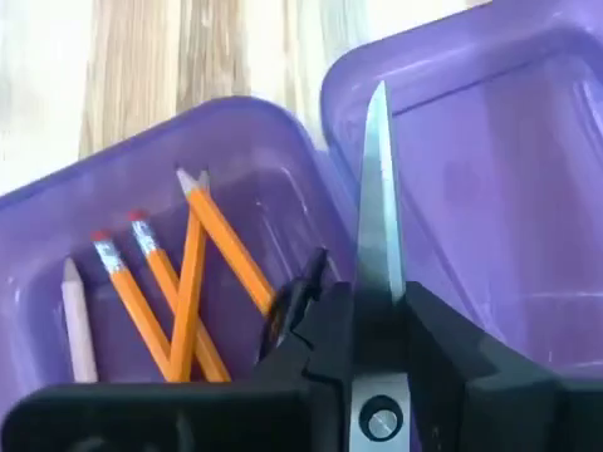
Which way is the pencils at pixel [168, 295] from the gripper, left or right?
I'm going with left.
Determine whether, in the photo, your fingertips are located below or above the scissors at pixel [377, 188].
In the photo, the fingertips are below the scissors at pixel [377, 188].
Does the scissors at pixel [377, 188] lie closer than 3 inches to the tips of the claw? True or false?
True
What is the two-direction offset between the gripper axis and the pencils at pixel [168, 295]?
Move the gripper 7.1 centimeters left and 2.0 centimeters down.
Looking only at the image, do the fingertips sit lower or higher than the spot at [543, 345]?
The fingertips are higher in the image.
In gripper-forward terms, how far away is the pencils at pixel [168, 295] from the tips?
Around 3.6 centimeters forward.
